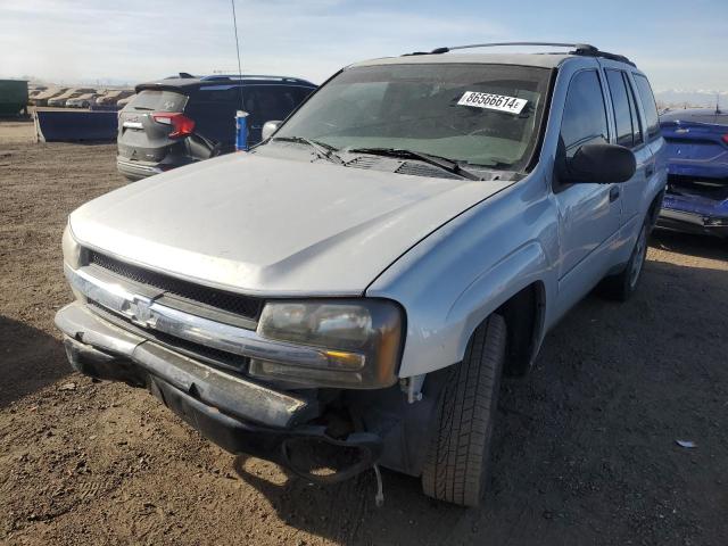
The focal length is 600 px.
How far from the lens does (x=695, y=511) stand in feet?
8.32

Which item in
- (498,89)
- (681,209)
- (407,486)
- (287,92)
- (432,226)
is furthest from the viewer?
(287,92)

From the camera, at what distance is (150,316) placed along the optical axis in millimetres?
2172

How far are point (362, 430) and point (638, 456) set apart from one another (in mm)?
1635

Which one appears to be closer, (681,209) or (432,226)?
(432,226)

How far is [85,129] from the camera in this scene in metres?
16.4

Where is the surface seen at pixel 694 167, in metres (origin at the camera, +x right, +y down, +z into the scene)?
(3.57, -1.14, 6.45)

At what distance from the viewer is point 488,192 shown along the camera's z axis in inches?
97.5

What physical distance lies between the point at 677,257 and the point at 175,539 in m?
6.11

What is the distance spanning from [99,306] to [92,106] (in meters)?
28.2

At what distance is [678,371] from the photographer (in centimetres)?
382

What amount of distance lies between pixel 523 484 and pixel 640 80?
11.9ft

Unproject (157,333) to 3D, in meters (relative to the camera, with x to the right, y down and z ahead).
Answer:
(-0.78, 0.23, 2.25)

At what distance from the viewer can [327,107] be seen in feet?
11.9

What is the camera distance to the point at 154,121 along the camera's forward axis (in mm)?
6738

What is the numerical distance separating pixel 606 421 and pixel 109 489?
248 centimetres

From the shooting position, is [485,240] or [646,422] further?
[646,422]

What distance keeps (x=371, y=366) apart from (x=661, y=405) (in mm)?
2342

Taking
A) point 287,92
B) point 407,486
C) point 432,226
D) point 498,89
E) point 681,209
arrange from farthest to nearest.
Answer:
1. point 287,92
2. point 681,209
3. point 498,89
4. point 407,486
5. point 432,226

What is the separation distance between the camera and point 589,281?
3.67 meters

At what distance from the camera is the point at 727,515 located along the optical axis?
8.23 ft

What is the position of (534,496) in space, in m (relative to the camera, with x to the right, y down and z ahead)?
(0.74, 0.97, 2.60)

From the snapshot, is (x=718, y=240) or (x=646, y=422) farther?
(x=718, y=240)
